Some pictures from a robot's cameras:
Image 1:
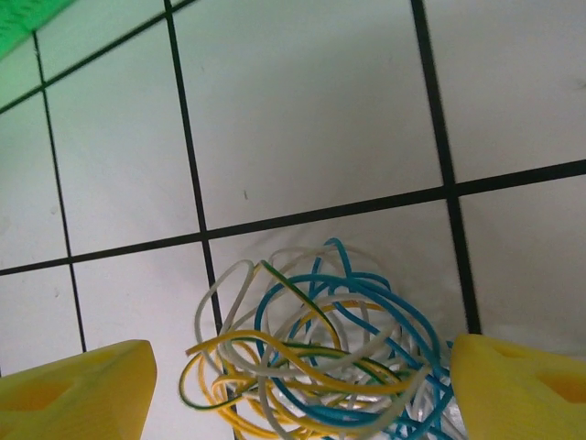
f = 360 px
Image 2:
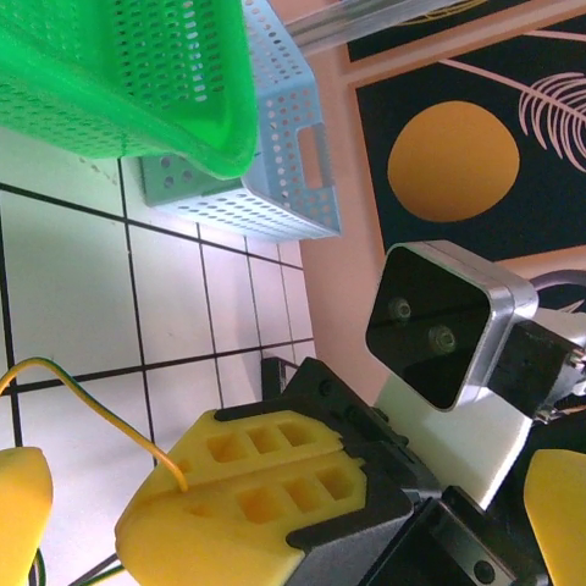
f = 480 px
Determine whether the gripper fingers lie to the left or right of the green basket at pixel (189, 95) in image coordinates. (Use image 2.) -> Right
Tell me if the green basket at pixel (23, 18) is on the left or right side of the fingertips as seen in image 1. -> Left
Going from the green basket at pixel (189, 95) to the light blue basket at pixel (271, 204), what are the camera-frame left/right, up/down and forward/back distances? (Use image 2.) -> Right by 5.2 centimeters, then down by 6.1 centimeters, then forward by 5.0 centimeters
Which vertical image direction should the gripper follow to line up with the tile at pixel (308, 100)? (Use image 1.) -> Up
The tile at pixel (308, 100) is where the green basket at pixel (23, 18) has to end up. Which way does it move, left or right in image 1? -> Right
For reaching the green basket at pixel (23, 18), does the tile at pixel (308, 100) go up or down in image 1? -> Up
